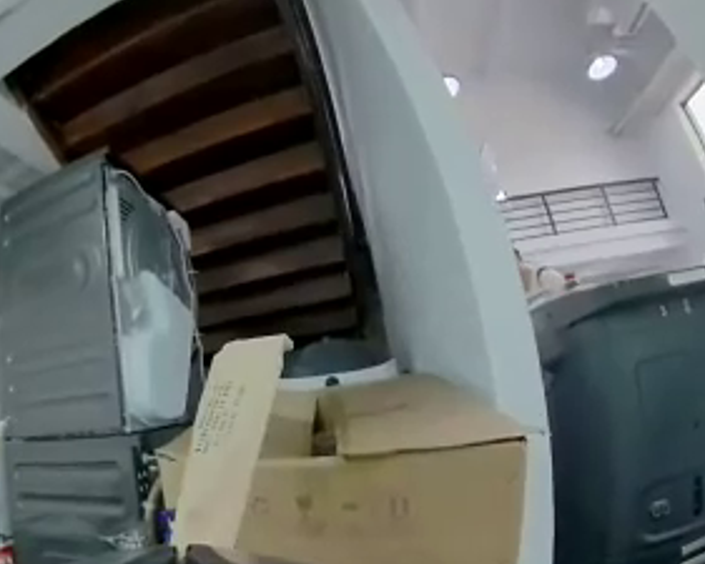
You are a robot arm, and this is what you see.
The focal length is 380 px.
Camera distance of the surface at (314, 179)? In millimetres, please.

It's 1952 mm away.

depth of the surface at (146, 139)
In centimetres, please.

It's 163.2 cm away.

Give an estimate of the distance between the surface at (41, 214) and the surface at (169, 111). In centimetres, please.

Roughly 86.6 cm in a straight line.

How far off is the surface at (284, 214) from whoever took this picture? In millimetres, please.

Estimated at 2052 mm.

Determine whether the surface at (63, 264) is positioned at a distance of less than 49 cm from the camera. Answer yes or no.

no

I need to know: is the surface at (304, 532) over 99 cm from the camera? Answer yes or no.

no

